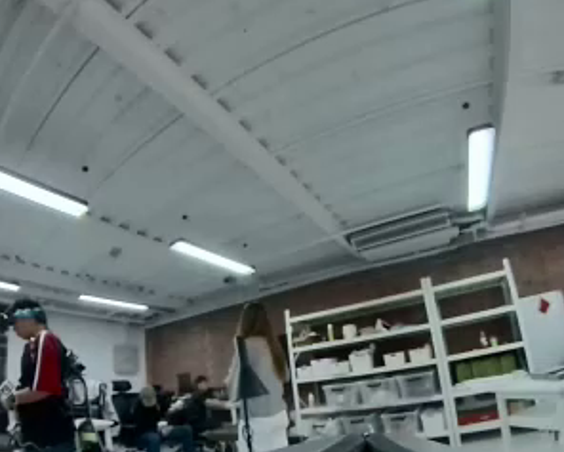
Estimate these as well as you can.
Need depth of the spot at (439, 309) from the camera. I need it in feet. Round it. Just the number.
10

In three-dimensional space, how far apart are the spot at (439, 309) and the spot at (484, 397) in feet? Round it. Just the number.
4

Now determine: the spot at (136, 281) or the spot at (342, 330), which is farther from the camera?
spot at (136, 281)

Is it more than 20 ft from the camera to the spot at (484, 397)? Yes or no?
No.

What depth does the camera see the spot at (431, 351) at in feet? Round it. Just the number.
9

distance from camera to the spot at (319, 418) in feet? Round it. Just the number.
10

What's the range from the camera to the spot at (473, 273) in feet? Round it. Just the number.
10

